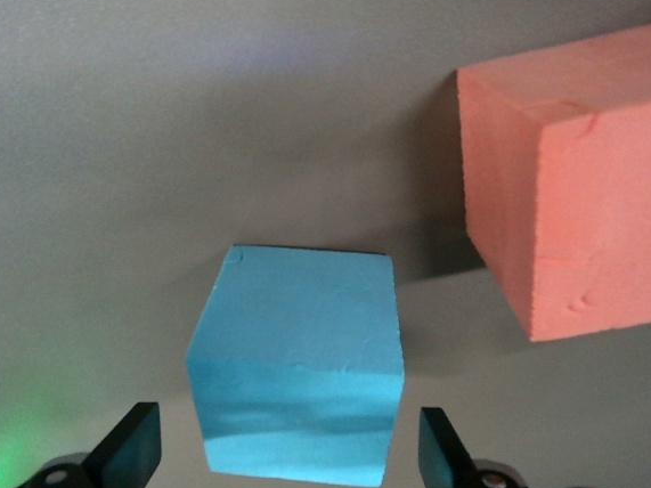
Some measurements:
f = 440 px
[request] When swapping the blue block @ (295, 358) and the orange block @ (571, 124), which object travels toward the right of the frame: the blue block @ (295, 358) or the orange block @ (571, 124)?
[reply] The blue block
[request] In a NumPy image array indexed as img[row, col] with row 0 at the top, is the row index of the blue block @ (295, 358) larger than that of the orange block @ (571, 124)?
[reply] Yes
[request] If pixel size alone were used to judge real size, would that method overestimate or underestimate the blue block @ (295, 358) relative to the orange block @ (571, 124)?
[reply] Underestimate
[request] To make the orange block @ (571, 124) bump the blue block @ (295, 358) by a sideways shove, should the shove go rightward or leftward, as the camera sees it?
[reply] Leftward
